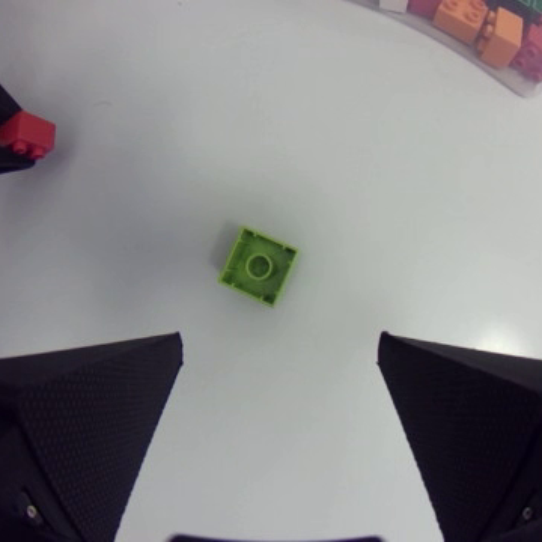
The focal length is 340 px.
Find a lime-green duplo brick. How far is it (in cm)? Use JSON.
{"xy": [259, 262], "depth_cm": 17.5}
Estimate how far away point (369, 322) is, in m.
0.180
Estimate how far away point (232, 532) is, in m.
0.178
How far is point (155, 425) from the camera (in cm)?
8.5
